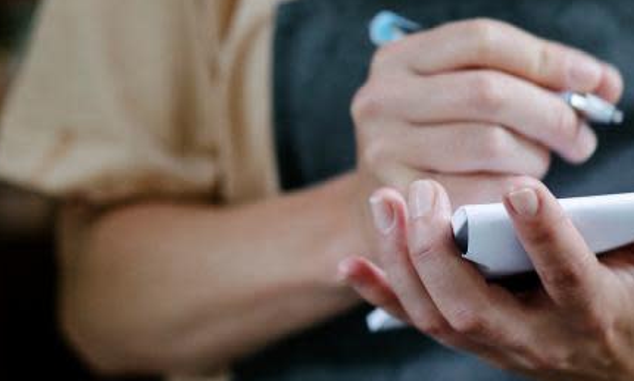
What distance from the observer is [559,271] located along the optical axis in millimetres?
393

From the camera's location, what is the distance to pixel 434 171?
46cm

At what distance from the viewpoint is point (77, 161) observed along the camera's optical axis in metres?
0.64

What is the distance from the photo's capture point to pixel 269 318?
0.62 m

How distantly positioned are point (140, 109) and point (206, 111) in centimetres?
3

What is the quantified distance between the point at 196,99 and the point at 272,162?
0.06 metres

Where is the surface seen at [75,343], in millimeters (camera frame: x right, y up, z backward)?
(-138, -88, -720)

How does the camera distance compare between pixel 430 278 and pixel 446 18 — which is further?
pixel 446 18

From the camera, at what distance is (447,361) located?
607mm

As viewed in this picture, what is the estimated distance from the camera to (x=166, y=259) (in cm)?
64

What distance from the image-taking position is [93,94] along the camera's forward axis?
0.64m

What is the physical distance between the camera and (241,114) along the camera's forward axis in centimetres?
63

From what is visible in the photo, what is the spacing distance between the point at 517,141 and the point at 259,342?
23cm

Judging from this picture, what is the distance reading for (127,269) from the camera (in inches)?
25.8

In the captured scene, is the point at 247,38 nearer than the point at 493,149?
No

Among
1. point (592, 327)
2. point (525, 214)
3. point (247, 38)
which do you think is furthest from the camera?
point (247, 38)

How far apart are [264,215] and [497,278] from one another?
21 cm

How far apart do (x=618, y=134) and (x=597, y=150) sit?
20 mm

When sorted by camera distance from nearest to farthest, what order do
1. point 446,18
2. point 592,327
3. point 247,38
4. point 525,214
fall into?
point 525,214
point 592,327
point 446,18
point 247,38

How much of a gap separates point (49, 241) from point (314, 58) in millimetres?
3573

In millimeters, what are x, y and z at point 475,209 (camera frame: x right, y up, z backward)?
(49, -6, -375)

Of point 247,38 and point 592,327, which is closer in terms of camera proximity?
point 592,327

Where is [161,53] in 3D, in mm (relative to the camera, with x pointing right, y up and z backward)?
(-79, 70, -636)
